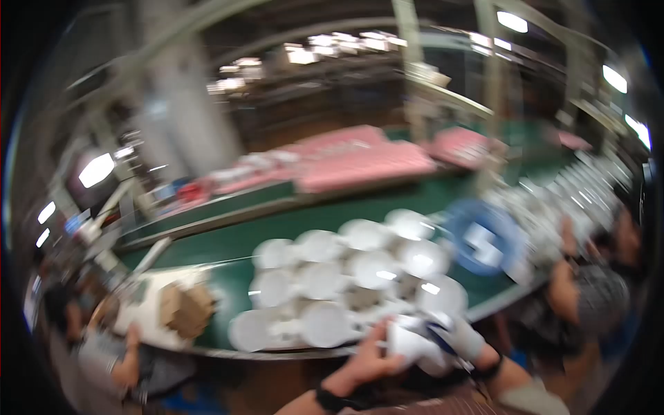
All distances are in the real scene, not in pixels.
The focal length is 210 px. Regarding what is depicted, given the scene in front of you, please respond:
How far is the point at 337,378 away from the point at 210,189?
1.38 m

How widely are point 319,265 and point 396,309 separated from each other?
0.806ft

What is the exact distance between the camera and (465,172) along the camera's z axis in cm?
87.0

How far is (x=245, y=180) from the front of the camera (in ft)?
3.97

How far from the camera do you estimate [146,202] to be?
1.14 meters

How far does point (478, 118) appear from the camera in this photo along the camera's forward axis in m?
0.60

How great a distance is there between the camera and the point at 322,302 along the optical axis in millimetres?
510

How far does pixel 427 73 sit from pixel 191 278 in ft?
4.92

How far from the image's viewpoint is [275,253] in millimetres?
646

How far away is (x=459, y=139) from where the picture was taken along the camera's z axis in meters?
0.92

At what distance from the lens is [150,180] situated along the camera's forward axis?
141.6 cm

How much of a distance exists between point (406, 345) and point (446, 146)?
0.95m

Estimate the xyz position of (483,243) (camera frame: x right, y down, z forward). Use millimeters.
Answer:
(522, 103, 599)

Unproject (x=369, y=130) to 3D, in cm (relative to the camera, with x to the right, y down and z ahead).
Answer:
(23.8, -55.2, 132.6)

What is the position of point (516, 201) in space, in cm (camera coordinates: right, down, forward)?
(73.9, -5.1, 61.8)

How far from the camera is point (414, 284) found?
570 millimetres
